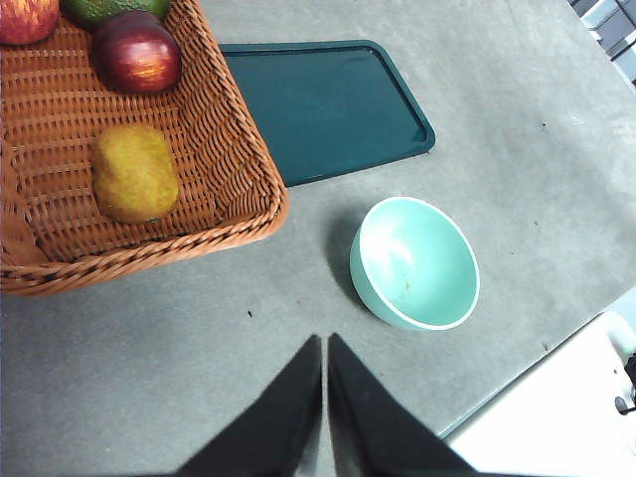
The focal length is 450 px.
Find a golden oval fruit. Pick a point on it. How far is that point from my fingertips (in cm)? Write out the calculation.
Where the fingertips would meet: at (329, 347), depth ≈ 12.3 cm
Golden oval fruit: at (135, 174), depth ≈ 29.4 cm
Forward = object depth - fingertip depth = 29.4 - 12.3 = 17.1 cm
Right of the fingertips ≈ -12.4 cm
Down from the fingertips ≈ -7.2 cm
Distance = sqrt(forward^2 + right^2 + down^2) = sqrt(17.1^2 + (-12.4)^2 + (-7.2)^2) = 22.3 cm
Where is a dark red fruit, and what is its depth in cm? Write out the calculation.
Pixel: (137, 51)
Opposite edges: (94, 64), (175, 43)
Apparent span = sqrt((175 - 94)^2 + (64 - 43)^2) = 84 px
Physical span ≈ 6.5 cm
Distance from the camera = focal length * physical span / apparent span = 450 * 6.5 / 84 = 34.8 cm
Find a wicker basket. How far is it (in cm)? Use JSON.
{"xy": [60, 249], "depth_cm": 30.2}
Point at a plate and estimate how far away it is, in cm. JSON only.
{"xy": [323, 104], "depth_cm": 48.3}
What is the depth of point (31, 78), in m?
0.34
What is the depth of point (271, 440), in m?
0.07
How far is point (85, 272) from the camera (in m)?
0.26
